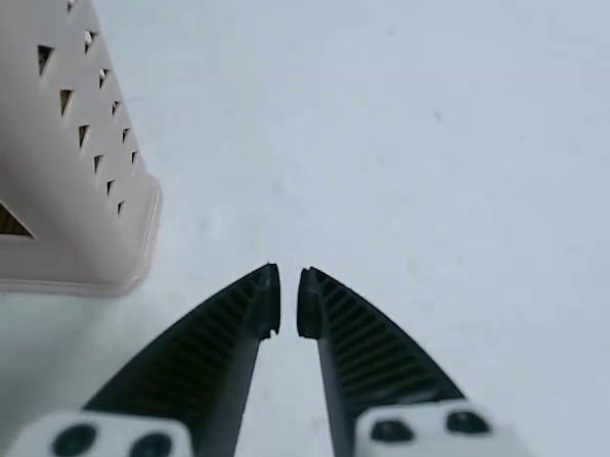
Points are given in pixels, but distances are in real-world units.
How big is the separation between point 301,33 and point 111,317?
0.223 metres

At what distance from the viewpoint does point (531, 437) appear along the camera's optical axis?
0.691ft

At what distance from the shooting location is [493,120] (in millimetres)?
295

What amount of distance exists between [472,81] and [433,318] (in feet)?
0.556

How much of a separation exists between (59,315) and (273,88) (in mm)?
179

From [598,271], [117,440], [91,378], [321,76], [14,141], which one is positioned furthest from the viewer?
[321,76]

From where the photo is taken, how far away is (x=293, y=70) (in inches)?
11.96

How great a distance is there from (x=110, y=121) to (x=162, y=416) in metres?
0.130

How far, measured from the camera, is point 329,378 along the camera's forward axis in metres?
0.098

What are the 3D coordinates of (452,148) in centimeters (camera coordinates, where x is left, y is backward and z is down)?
(-8.9, -28.2, -4.8)

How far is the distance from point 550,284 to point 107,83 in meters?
0.229

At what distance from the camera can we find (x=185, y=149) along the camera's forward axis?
268mm

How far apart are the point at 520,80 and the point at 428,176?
4.29 inches

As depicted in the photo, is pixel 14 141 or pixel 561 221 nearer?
pixel 14 141

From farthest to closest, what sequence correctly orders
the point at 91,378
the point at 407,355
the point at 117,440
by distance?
1. the point at 91,378
2. the point at 407,355
3. the point at 117,440

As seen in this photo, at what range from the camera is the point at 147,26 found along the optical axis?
31.4 centimetres

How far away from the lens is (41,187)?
0.473 feet

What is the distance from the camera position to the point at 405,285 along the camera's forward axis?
0.785 ft

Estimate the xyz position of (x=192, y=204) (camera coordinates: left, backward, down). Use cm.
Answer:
(6.1, -25.1, -1.3)

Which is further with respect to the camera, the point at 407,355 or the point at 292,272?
the point at 292,272

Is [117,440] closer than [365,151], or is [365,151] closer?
[117,440]

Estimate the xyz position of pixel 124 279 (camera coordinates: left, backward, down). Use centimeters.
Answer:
(8.6, -22.1, 2.4)

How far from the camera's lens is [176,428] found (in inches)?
2.99
